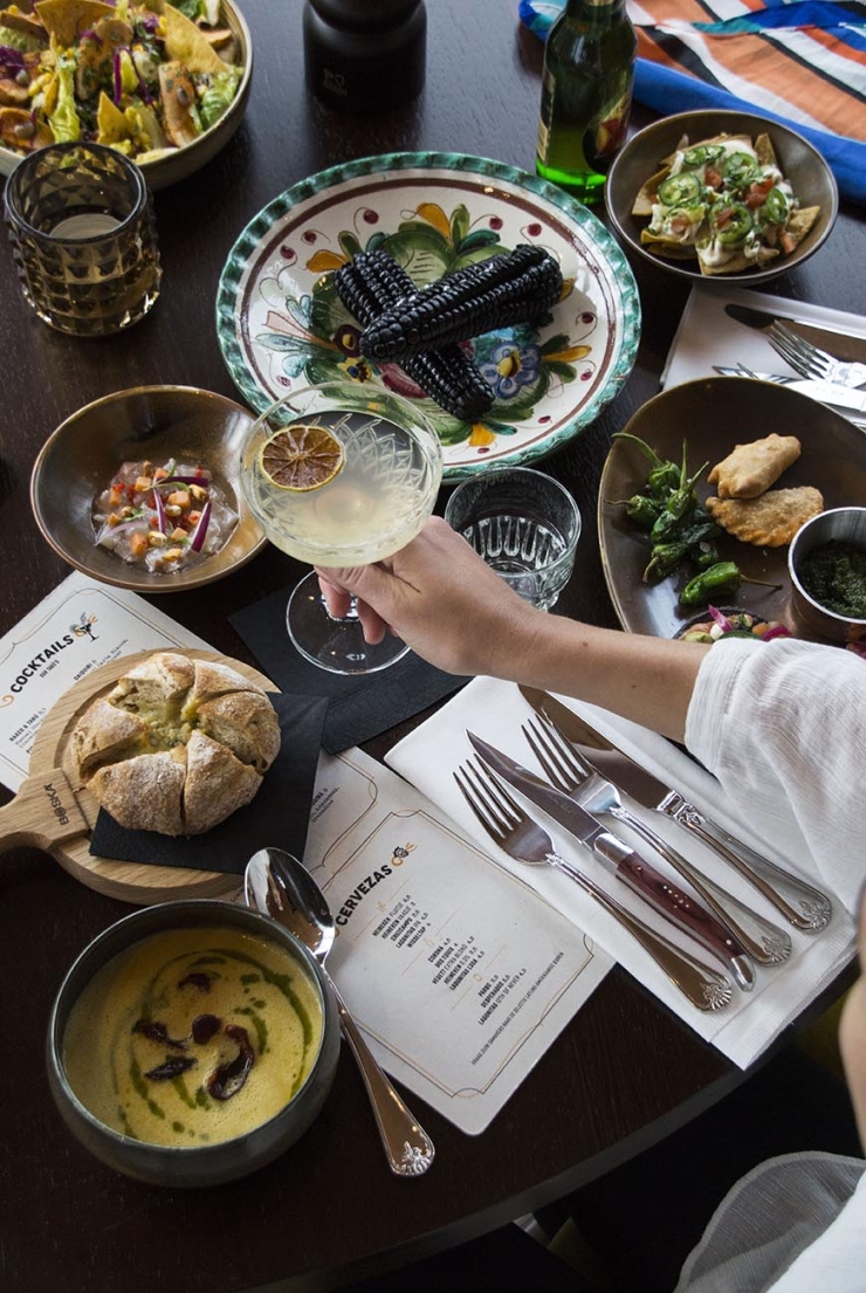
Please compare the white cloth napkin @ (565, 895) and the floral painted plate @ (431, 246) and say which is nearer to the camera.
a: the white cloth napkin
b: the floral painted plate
a
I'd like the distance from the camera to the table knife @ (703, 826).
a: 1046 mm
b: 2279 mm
a
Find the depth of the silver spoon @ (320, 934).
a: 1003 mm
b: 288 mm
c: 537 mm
a
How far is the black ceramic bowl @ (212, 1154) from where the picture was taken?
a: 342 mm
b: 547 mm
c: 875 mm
c
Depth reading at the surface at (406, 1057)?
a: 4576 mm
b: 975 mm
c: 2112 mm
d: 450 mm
b
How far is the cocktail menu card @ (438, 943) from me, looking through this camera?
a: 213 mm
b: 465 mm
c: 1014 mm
c
